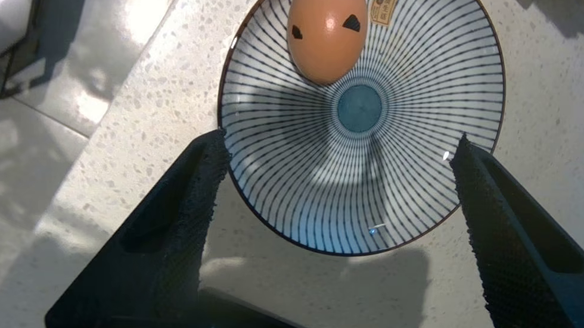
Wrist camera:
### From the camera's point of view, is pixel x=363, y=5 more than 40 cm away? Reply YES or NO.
NO

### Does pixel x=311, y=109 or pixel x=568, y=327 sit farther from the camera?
pixel x=311, y=109

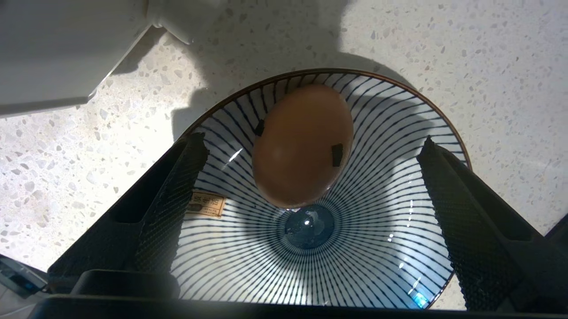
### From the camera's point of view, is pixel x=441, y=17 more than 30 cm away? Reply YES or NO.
NO

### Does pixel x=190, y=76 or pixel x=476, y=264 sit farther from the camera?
pixel x=190, y=76

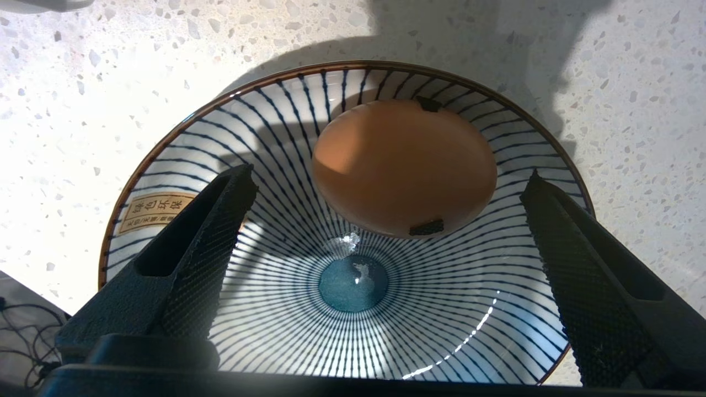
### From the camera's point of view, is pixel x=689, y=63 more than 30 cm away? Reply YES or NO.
NO

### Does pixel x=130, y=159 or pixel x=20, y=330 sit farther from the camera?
pixel x=20, y=330

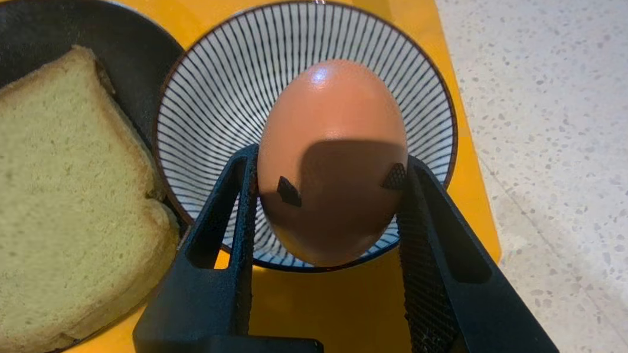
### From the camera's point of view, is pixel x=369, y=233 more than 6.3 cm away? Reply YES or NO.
YES

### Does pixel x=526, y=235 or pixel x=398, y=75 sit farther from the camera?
pixel x=526, y=235

